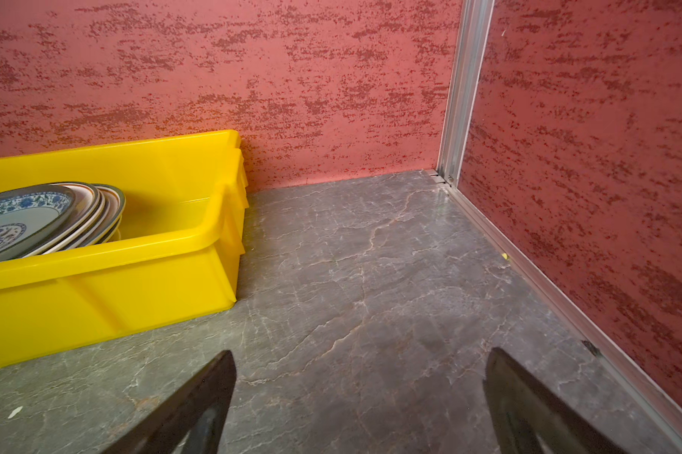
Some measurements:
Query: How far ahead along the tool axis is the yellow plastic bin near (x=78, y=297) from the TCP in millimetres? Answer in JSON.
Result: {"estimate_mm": 83}
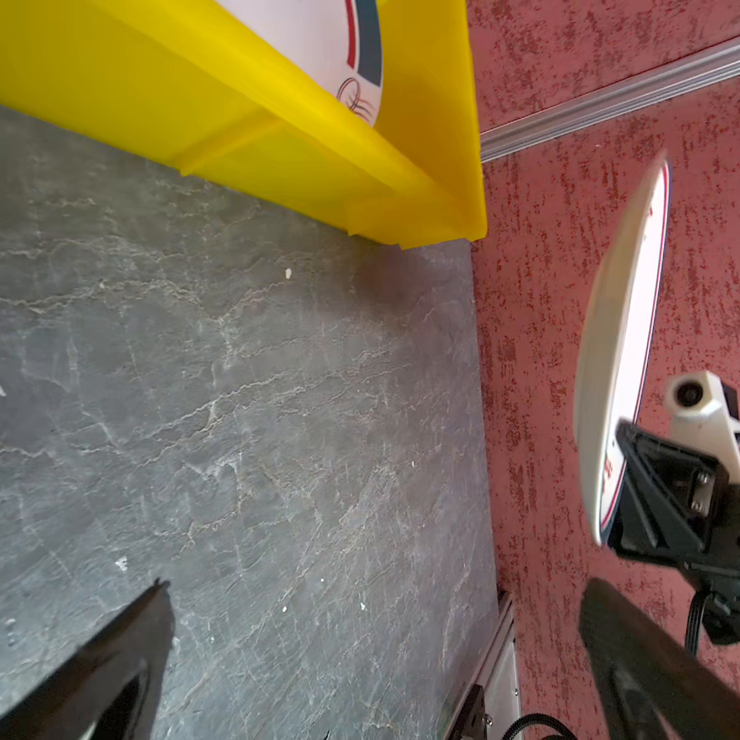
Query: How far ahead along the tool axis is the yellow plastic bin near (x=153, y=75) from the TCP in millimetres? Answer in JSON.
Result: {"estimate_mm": 100}
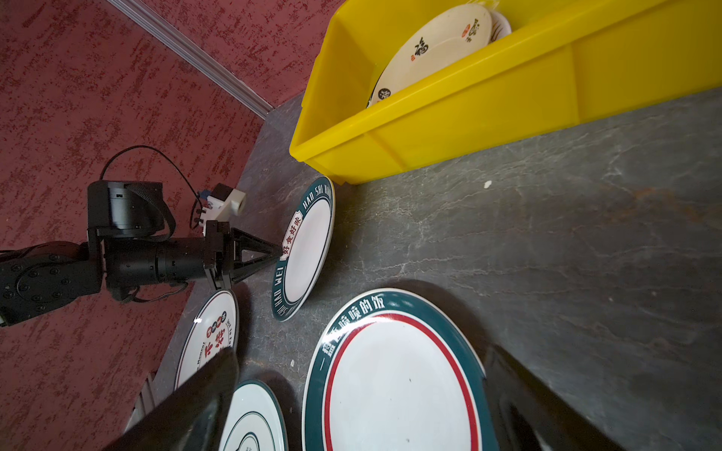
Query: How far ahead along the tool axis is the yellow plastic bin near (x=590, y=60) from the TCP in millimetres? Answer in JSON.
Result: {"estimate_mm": 113}
